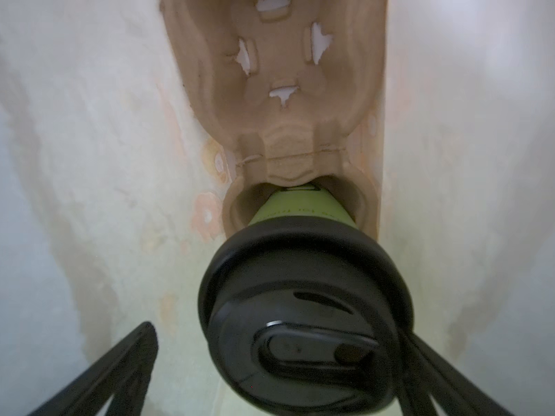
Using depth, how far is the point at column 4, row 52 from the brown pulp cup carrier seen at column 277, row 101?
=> 7.5 in
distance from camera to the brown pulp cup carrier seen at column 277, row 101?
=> 5.7 in
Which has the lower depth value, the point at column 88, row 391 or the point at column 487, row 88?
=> the point at column 88, row 391
